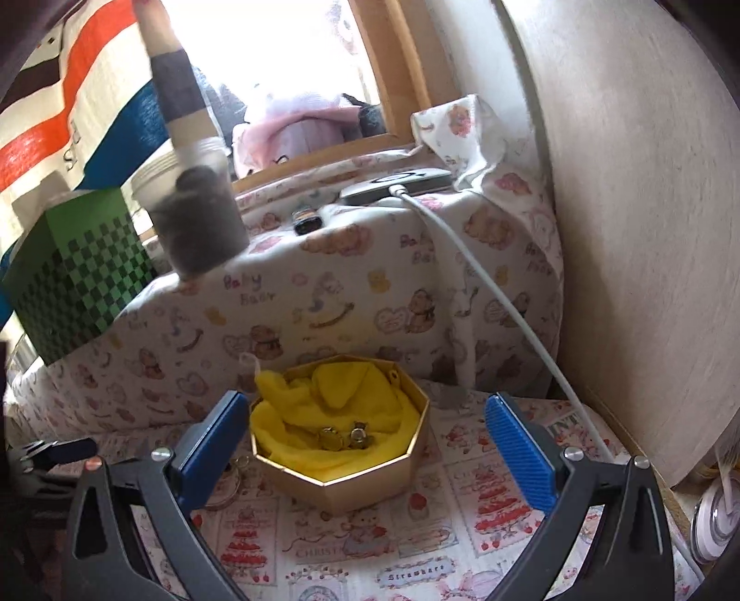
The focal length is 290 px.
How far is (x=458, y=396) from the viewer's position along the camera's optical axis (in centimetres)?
22.8

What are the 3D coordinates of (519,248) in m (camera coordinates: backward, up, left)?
(-0.208, 0.052, -0.125)

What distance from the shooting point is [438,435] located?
196mm

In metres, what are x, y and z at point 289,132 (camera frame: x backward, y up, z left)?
(-0.310, 0.237, 0.103)

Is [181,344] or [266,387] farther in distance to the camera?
[181,344]

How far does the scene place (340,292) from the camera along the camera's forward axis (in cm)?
20.3

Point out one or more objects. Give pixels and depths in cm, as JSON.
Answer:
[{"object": "box", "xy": [337, 444], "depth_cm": 18.2}]

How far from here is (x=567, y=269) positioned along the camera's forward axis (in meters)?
0.191

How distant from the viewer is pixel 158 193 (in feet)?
0.537

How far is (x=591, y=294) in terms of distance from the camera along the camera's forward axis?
0.553 ft

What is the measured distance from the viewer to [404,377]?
20.7 centimetres

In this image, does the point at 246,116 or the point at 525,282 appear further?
the point at 246,116

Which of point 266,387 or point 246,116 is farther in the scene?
point 246,116

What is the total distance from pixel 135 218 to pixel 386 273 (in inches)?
12.15

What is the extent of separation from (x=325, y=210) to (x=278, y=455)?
0.190 meters

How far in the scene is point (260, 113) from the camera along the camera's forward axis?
0.298 metres

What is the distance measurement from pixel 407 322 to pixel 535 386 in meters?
0.174

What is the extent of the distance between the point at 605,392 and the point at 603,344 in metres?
0.043
